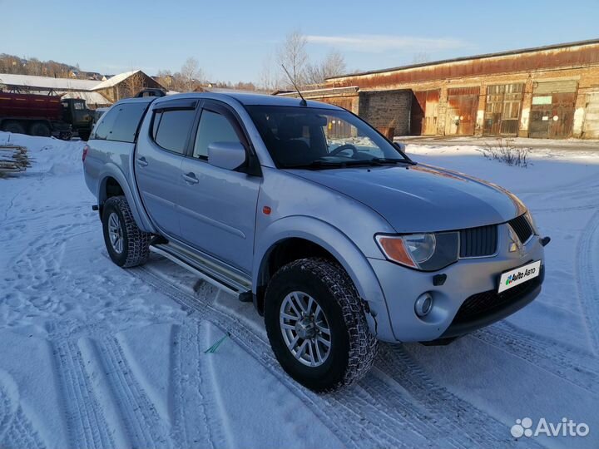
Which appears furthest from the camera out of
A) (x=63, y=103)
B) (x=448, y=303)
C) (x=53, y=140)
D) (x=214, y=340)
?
(x=63, y=103)

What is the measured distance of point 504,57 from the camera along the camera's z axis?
24.8 m

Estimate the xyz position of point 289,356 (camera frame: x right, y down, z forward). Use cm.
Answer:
(-6, 86, 268)

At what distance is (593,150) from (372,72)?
19567mm

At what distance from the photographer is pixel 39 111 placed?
75.7 feet

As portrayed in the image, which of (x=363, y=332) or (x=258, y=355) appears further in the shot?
(x=258, y=355)

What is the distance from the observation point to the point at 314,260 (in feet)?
8.30

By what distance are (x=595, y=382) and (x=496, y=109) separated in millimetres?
26510

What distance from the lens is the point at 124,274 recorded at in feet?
14.8

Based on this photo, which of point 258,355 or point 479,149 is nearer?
point 258,355

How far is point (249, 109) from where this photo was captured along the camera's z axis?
3236 millimetres

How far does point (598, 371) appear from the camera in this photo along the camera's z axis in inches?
109

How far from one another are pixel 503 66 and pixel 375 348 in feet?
90.1

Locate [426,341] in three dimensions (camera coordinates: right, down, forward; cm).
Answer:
(71, 65, 228)

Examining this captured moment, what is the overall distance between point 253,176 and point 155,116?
1888mm

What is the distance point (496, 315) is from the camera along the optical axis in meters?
2.38

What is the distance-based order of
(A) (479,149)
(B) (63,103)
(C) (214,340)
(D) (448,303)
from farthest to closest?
(B) (63,103) > (A) (479,149) > (C) (214,340) > (D) (448,303)

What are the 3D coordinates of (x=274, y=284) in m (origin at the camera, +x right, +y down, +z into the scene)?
(-0.17, 0.40, 2.68)

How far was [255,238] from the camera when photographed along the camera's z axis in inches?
113

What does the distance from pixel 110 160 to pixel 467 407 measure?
14.1ft

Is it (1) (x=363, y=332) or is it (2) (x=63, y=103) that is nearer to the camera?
(1) (x=363, y=332)

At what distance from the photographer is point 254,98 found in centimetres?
354

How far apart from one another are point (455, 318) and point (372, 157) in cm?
164
